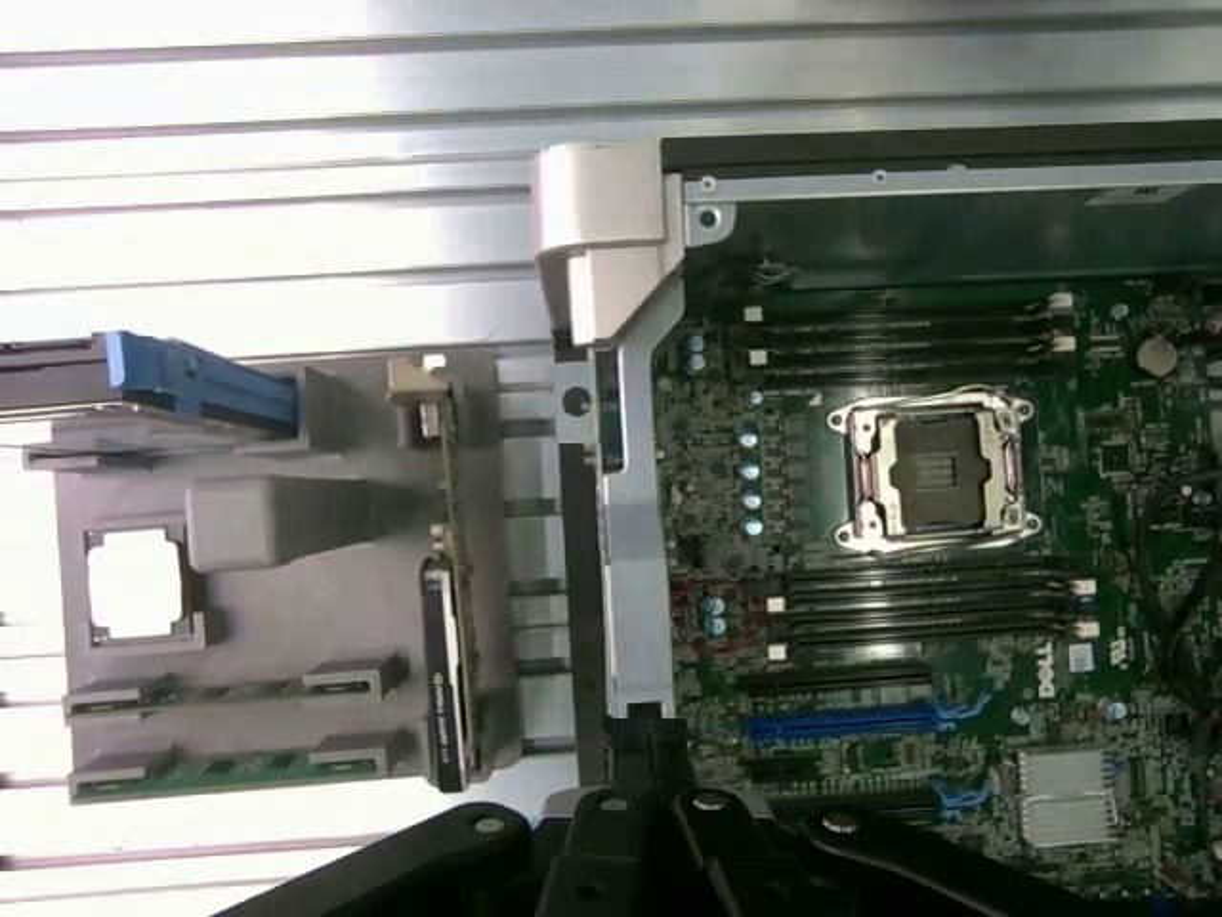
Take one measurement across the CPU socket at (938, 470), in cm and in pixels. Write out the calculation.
Actual span ~ 8.3 cm
Edge pixels: (852, 476), (1020, 465)
Span in pixels = sqrt((1020 - 852)**2 + (476 - 465)**2) = 168 px
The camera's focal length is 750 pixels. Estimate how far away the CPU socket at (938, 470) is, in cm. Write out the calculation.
Distance = focal length * actual span / span in pixels = 750 * 8.3 / 168 = 37.1 cm
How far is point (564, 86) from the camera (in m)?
0.385
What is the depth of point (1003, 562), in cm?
36.2
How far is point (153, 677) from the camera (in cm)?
36.2
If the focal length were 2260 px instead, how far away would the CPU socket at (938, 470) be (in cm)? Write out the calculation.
Distance = focal length * actual span / span in pixels = 2260 * 8.3 / 168 = 111.7 cm
